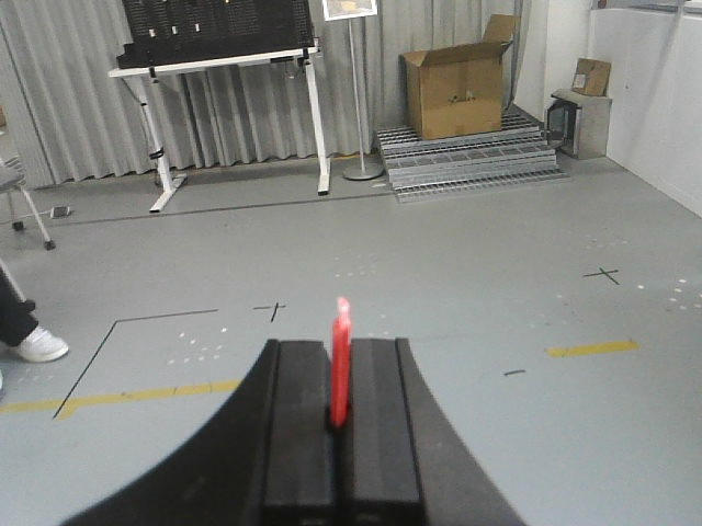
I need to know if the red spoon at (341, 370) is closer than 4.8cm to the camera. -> No
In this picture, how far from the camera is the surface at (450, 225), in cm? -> 258.2cm
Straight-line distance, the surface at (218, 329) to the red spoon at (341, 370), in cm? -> 196.2cm
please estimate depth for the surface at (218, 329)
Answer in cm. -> 199.0cm
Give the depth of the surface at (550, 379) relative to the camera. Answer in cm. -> 156.8cm
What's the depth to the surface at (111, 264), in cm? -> 260.6cm
